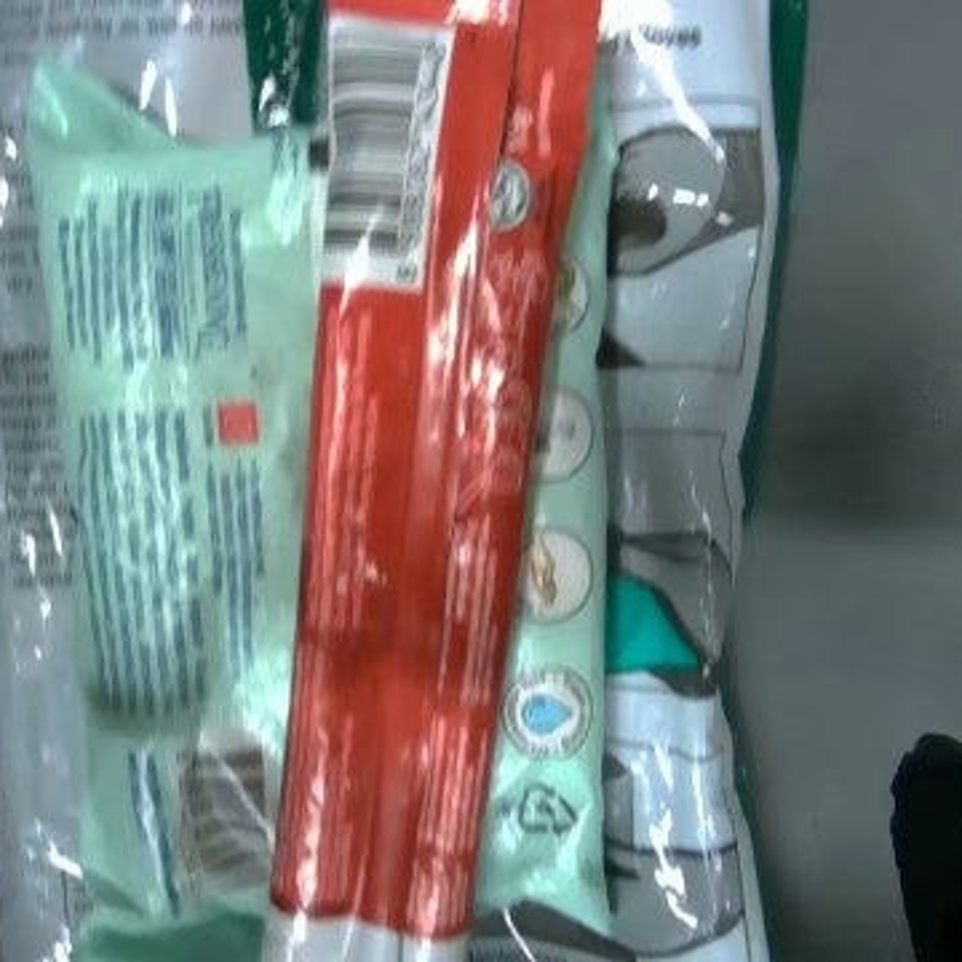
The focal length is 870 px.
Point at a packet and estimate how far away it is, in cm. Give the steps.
Position in the image: (455, 161)
Edges: (314, 472), (524, 487)
Size in the image = √((524 − 314)² + (487 − 472)²) = 211 px
Real size ≈ 2.6 cm
Distance = focal length × real size ÷ size in the image = 870 × 2.6 ÷ 211 = 10.7 cm
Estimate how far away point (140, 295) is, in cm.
11.1
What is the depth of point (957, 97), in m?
0.131
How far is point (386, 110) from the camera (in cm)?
10.3
